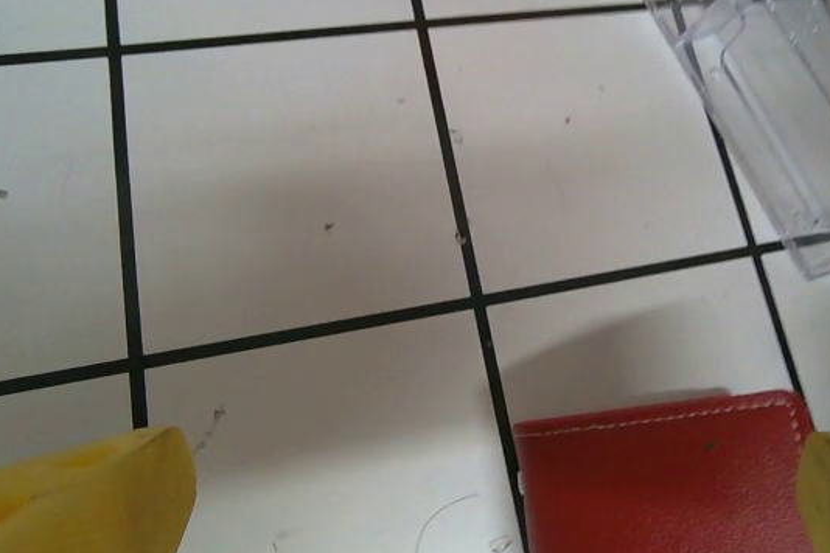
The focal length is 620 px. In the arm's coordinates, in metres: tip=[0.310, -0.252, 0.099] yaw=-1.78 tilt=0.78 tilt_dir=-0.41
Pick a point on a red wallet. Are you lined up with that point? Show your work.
Red wallet: pixel (664, 504)
Spot straight below the gripper: (431, 445)
Error right in the image ≈ 0.057 m
Error up in the image ≈ -0.013 m
Image right, in the arm's axes = (cos(yaw), sin(yaw)) = (cos(-1.78), sin(-1.78)) = (-0.208, -0.978)
Image up, in the arm's axes = (-sin(yaw), cos(yaw)) = (0.978, -0.208)
Move = error right * image right + error up * image up = 0.057 * (-0.208, -0.978) + (-0.013) * (0.978, -0.208) = (-0.025, -0.053) m
Target = tip + move = (0.310, -0.252) + (-0.025, -0.053) = (0.285, -0.305) m
Length of the move = sqrt((-0.025)^2 + (-0.053)^2) = 0.059 m
Lined up (within 0.02 m)? 0.059 >= 0.02, so no
